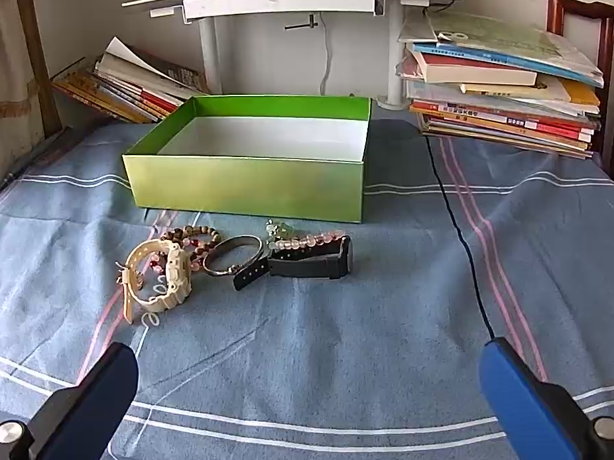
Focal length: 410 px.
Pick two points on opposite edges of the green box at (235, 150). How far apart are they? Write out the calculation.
True span ≈ 30.2 cm
Edges: (136, 143), (363, 160)
Span in the image = sqrt((363 - 136)^2 + (160 - 143)^2) = 228 px
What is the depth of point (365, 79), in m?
0.778
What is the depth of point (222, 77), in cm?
79.4
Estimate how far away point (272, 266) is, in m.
0.368
